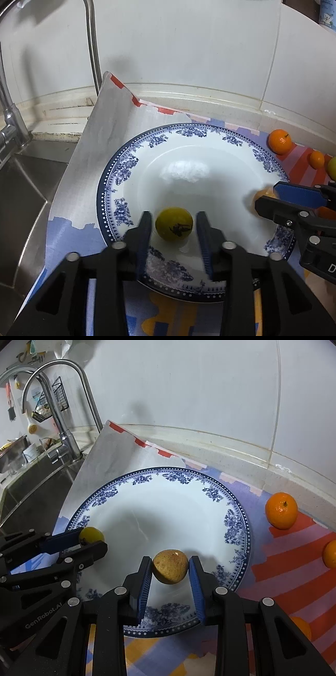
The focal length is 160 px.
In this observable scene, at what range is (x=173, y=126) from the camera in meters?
0.225

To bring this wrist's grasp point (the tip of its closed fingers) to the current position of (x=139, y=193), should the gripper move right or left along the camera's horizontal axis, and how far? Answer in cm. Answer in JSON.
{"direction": "left", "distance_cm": 3.3}

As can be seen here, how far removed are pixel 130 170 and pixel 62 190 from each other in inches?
3.22

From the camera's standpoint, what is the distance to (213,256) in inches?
2.68

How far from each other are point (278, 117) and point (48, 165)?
404 mm

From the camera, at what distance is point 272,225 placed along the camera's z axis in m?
0.125

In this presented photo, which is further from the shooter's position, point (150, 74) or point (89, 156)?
point (150, 74)

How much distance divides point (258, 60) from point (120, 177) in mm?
249

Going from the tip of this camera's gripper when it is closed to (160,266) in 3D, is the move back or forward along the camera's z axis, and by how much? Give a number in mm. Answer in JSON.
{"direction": "back", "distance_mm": 26}

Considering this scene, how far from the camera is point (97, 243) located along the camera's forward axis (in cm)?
13.6

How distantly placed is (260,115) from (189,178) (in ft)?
0.545

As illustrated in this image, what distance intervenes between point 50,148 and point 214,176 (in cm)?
29.3

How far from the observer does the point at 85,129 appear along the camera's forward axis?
14.6 cm

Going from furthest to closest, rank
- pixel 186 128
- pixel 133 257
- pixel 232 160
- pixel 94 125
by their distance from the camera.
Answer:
pixel 186 128, pixel 232 160, pixel 94 125, pixel 133 257

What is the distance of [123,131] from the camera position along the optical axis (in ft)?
0.672

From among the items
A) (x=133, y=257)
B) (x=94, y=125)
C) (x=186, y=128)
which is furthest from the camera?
(x=186, y=128)

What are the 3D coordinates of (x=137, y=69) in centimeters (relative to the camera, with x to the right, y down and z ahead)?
(-5.2, -16.1, 22.1)

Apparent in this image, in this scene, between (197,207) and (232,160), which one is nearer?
(197,207)

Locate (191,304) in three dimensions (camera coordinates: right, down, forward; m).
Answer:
(0.017, 0.104, 0.087)

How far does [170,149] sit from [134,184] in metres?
0.067

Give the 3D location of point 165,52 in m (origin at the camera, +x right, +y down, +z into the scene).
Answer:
(-0.006, -0.175, 0.193)

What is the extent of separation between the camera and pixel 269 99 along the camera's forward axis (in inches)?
8.13

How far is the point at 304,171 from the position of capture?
0.618 ft

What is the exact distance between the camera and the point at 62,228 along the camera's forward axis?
0.148 meters

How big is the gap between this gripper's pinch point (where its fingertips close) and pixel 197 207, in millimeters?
31

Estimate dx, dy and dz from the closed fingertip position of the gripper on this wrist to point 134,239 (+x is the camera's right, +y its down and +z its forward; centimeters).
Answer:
(-2.4, 0.0, -4.4)

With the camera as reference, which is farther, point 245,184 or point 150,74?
point 150,74
